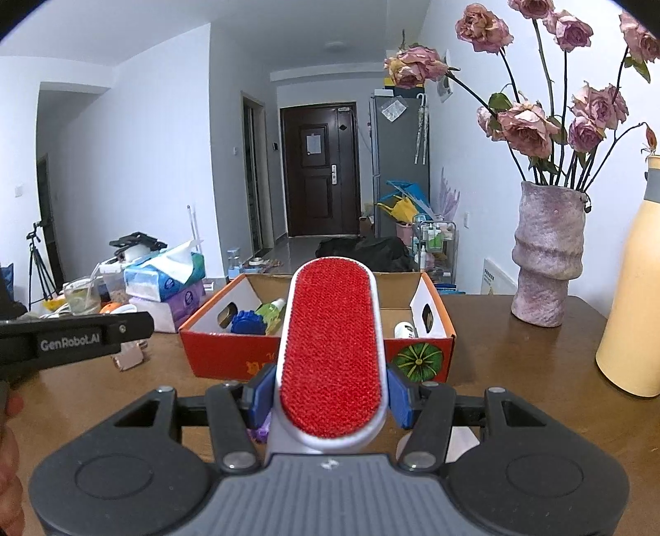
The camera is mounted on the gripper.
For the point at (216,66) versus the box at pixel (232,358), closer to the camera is the box at pixel (232,358).
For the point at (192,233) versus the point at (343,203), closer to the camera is the point at (192,233).
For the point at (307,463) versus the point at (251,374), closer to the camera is the point at (307,463).
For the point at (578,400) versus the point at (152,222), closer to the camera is the point at (578,400).
